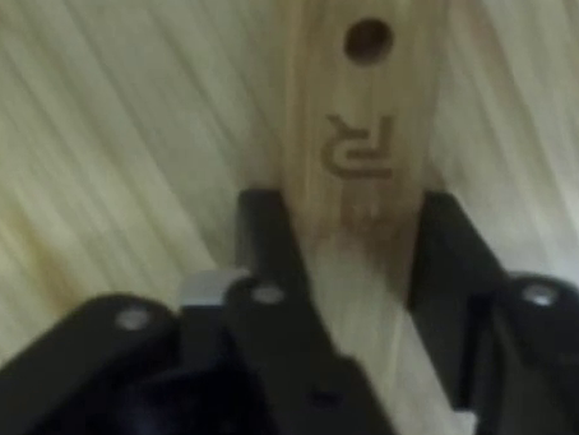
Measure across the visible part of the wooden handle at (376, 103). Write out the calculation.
Actual span ≈ 2.4 cm
Endpoints: (286, 92), (433, 111)
Span in the image = √((433 − 286)² + (111 − 92)²) = 148 px
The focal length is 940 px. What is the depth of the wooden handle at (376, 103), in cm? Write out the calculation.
Depth = focal length × actual span ÷ span in the image = 940 × 2.4 ÷ 148 = 15.2 cm
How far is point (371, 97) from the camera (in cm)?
15.2
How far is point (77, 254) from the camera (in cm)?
17.2
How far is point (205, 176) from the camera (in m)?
0.165
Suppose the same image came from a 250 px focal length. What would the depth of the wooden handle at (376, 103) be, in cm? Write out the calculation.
Depth = focal length × actual span ÷ span in the image = 250 × 2.4 ÷ 148 = 4.1 cm
